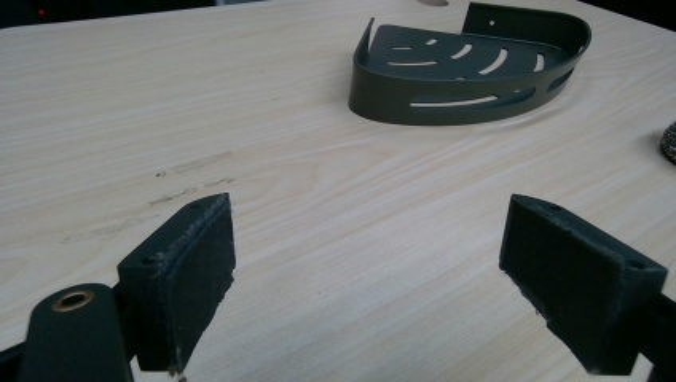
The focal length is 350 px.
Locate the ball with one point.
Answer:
[670,144]

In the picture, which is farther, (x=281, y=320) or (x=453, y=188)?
(x=453, y=188)

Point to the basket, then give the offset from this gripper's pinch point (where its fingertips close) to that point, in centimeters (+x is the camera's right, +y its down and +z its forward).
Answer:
(469, 67), offset (12.9, -13.9, 25.1)

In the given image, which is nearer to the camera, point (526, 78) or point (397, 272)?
point (397, 272)

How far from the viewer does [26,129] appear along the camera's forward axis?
257 mm

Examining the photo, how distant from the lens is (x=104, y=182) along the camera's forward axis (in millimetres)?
223

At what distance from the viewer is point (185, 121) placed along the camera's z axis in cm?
27.4

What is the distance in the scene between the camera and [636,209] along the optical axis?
229 millimetres

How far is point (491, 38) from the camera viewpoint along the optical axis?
422mm

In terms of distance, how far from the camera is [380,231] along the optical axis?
206mm

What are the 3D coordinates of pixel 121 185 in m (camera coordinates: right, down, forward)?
(-0.140, -0.004, 0.222)

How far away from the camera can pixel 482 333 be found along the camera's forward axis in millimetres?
165

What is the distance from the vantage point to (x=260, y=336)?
0.524 feet

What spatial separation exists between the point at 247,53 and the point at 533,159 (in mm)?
291

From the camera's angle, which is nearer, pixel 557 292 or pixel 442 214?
pixel 557 292

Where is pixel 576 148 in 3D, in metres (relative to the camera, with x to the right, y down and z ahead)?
(0.190, -0.034, 0.274)

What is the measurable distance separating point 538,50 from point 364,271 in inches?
14.76

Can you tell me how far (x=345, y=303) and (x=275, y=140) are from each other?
0.139 m

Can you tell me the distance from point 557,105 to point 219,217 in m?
0.341
